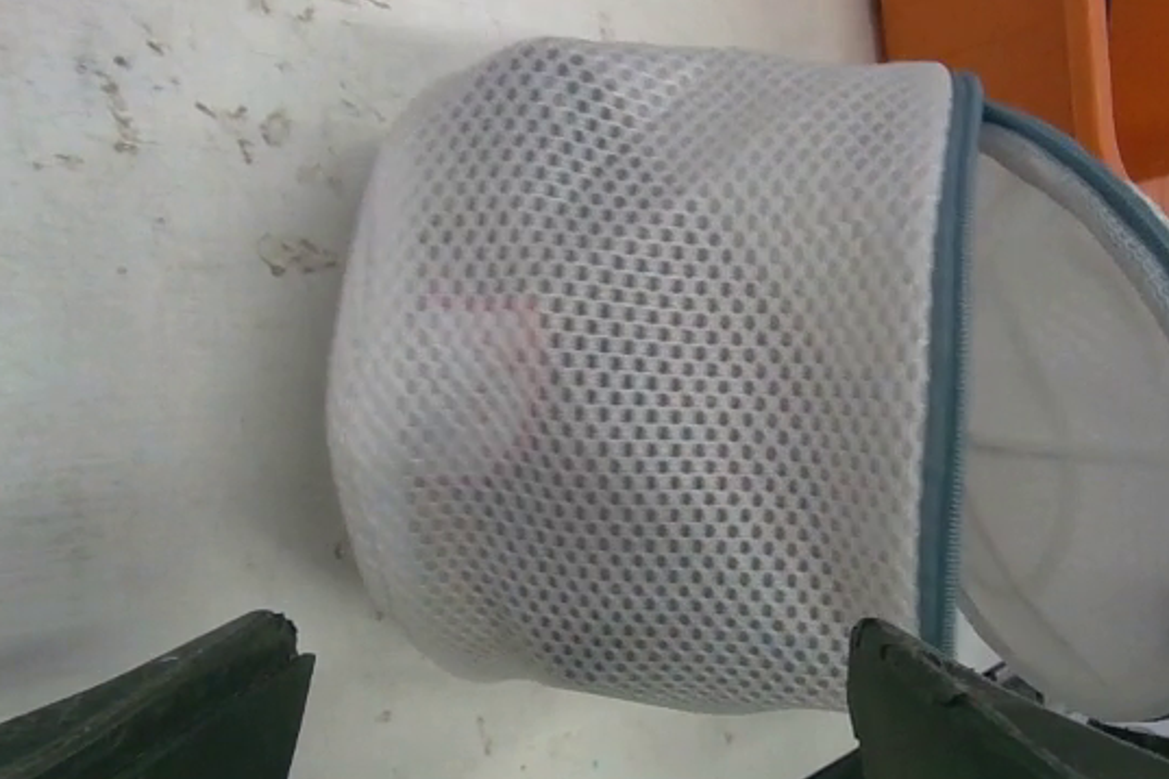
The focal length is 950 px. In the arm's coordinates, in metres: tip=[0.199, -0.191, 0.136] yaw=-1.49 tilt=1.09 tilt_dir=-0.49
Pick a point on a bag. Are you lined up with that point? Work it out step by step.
Bag: at (789, 364)
Spot straight below the gripper: (221, 574)
Error right in the picture ~ 0.044 m
Error up in the picture ~ 0.047 m
Picture right, in the arm's axes = (cos(yaw), sin(yaw)) = (cos(-1.49), sin(-1.49)) = (0.081, -0.997)
Picture up, in the arm's axes = (-sin(yaw), cos(yaw)) = (0.997, 0.081)
Move = error right * picture right + error up * picture up = 0.044 * (0.081, -0.997) + 0.047 * (0.997, 0.081) = (0.050, -0.040) m
New position = tip + move = (0.199, -0.191) + (0.050, -0.040) = (0.249, -0.231) m
Distance to move = sqrt(0.050**2 + (-0.040)**2) = 0.064 m
Lined up (within 0.02 m)? 0.064 >= 0.02, so no
